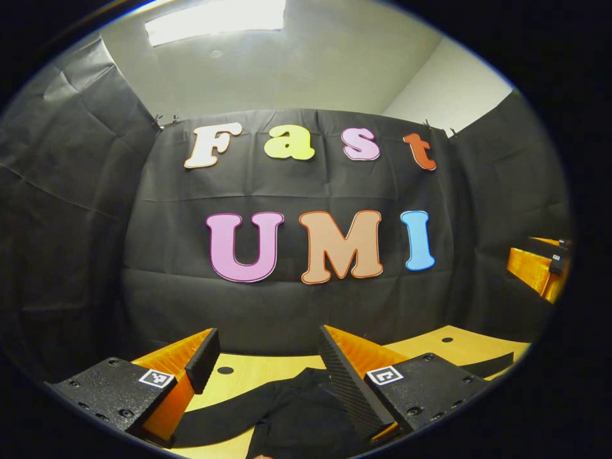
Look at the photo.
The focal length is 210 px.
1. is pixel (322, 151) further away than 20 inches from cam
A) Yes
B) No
A) Yes
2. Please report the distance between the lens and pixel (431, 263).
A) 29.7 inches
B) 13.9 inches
A) 29.7 inches
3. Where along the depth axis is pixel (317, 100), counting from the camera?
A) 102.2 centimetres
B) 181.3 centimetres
B) 181.3 centimetres
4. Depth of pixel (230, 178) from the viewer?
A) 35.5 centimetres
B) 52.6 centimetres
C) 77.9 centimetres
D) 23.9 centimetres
C) 77.9 centimetres
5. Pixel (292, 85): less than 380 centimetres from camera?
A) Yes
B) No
A) Yes
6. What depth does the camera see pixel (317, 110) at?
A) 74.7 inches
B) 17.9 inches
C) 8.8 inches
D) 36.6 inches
D) 36.6 inches
